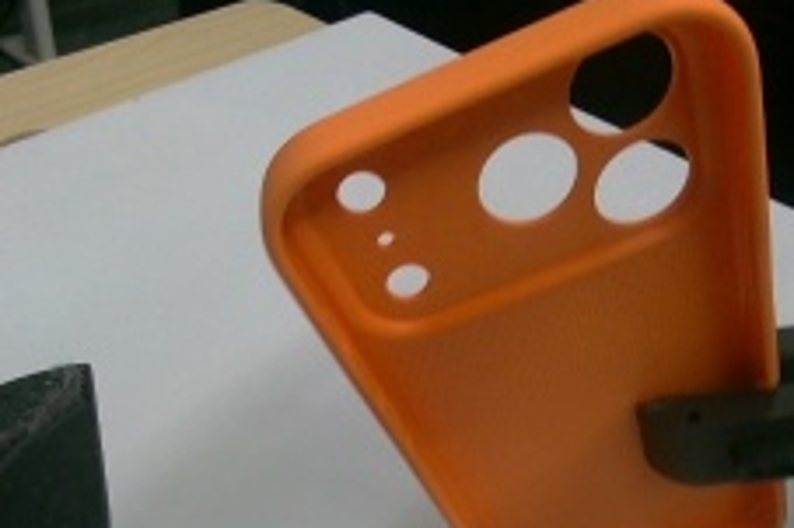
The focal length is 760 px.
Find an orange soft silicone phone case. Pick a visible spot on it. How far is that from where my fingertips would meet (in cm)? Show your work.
Where the fingertips would meet: pixel (470, 393), depth ≈ 11.4 cm
Orange soft silicone phone case: pixel (512, 319), depth ≈ 14.1 cm
Forward = object depth − fingertip depth = 14.1 − 11.4 = 2.7 cm
Right of the fingertips ≈ 1.0 cm
Down from the fingertips ≈ -1.2 cm
Total distance = √(forward² + right² + down²) = √(2.7² + 1.0² + (-1.2)²) = 3.1 cm
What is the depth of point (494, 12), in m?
1.13
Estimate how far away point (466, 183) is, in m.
0.12
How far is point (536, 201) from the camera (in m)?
0.39
